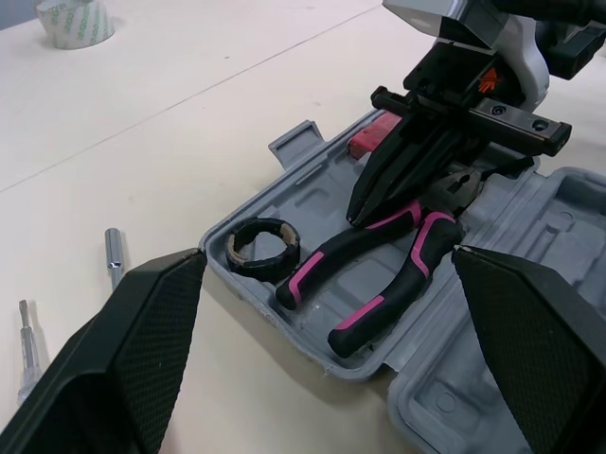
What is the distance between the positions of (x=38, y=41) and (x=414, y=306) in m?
0.631

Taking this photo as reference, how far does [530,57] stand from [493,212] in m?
0.085

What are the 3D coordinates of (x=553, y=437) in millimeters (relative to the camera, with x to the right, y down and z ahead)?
(44, 36, 64)

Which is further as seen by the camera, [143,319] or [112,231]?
[112,231]

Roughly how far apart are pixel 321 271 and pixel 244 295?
1.64 inches

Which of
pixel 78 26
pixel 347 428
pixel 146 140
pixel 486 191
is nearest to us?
pixel 347 428

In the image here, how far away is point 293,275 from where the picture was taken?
0.194 m

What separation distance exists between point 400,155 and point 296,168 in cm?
7.6

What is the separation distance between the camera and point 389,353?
16.6cm

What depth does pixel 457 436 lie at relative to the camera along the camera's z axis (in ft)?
0.465

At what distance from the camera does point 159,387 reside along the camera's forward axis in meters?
0.071

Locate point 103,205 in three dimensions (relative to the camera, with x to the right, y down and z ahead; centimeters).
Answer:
(-14.7, -1.9, 27.9)

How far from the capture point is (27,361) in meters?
0.194

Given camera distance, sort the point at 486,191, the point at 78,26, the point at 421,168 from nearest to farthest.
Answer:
the point at 421,168 → the point at 486,191 → the point at 78,26

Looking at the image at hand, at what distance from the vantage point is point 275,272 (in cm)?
20.5

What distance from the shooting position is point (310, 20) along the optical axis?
1.570ft

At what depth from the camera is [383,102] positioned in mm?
230

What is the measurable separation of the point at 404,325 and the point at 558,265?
0.301 feet

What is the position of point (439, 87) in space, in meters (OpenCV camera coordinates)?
(0.070, -0.071, 0.182)

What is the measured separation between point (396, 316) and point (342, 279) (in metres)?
0.036

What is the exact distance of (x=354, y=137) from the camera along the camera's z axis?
0.266m

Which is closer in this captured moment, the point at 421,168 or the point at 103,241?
the point at 421,168

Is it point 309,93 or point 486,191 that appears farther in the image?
point 309,93
